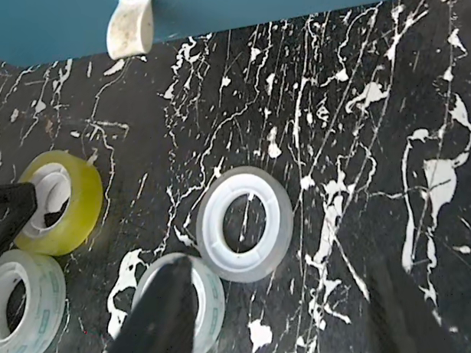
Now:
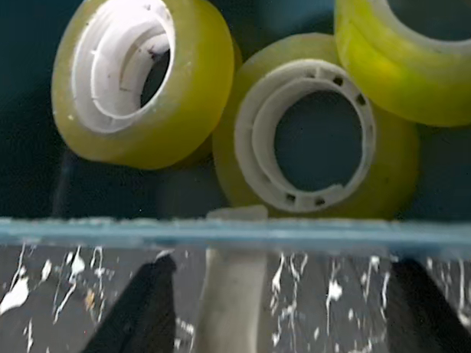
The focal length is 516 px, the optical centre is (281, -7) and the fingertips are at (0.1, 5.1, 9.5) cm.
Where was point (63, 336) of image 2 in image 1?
[28, 155]
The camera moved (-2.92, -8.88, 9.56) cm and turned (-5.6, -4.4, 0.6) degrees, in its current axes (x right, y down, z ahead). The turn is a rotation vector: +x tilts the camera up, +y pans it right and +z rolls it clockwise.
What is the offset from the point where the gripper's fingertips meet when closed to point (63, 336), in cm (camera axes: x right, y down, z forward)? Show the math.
In image 1: (28, 155)
Lens distortion: small
With the camera's turn undone = (28, 155) rotated by (5.6, 4.4, -0.6) degrees = (82, 99)
Shift in y = 99 - 336 = -237 px
Pixels from centre = 99 - (-7) = 106 px
Depth = (focal length · move down - pixels from centre · move ahead) / shift = (516 · (-8.88) - 106 · 9.56) / (-237) = (-4582.08 - 1013.36) / (-237) = -5595.44 / (-237) = 23.6 cm
Right of the camera ≈ -9.9 cm
Down from the camera ≈ 14.7 cm
From the fingertips = (right, down, depth) - fingertips = (-9.9, 14.7, 23.6) - (0.1, 5.1, 9.5) = (-10.0, 9.6, 14.1) cm
Between the fingers? no
